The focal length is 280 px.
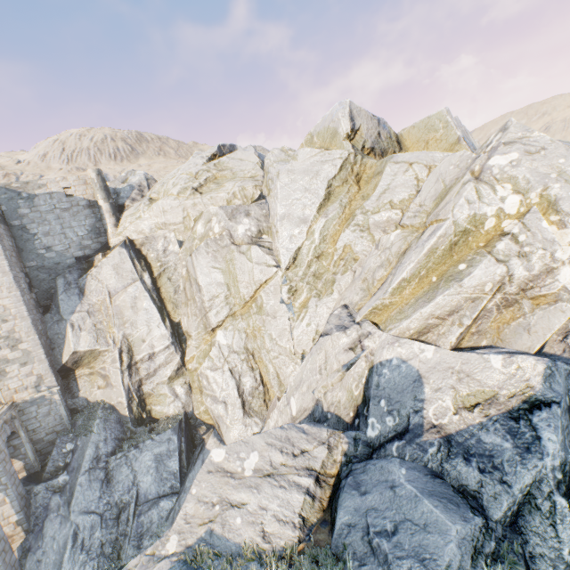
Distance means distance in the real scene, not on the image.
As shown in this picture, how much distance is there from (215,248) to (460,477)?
1579 centimetres

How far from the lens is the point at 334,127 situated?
1670 cm

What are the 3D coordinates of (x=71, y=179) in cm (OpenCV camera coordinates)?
(-1629, -806, 2177)

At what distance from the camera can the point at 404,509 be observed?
492cm

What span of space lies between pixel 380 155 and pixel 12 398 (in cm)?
2760

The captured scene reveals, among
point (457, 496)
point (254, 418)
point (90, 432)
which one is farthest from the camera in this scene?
point (90, 432)

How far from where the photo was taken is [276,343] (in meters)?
14.5

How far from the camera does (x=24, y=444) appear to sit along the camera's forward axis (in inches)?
711

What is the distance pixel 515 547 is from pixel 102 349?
2210 cm

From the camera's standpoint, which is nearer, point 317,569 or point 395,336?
point 317,569

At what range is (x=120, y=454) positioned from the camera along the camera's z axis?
55.6ft

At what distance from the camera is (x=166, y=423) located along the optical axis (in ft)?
57.8

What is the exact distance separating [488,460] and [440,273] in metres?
5.12

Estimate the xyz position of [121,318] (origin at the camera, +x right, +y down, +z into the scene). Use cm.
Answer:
(-1153, 236, 2011)

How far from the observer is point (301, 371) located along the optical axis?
1109 centimetres

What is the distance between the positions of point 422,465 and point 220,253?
14.8 m

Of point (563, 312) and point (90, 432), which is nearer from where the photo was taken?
point (563, 312)

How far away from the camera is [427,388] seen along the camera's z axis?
6590 mm

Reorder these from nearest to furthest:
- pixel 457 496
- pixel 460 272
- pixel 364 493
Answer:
pixel 457 496 < pixel 364 493 < pixel 460 272

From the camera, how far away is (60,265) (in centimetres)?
2153

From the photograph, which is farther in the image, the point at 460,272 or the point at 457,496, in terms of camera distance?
the point at 460,272

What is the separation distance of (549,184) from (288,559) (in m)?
10.5

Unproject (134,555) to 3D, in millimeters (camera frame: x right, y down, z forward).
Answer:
(-7516, 13537, 14273)
